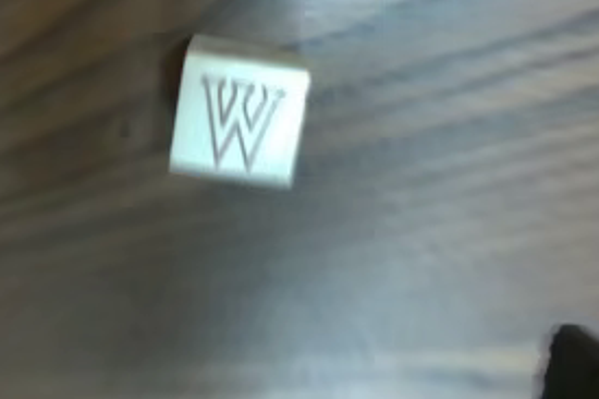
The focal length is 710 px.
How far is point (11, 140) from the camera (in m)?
0.204
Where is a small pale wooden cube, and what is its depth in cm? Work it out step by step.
Position in the image: (242, 97)
Endpoints: (179, 102), (301, 123)
Size in pixels = √((301 - 179)² + (123 - 102)²) = 124 px
Real size ≈ 3.0 cm
Distance = focal length × real size / size in pixels = 710 × 3.0 / 124 = 17.2 cm
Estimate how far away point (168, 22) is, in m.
0.196
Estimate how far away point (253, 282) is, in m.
0.214
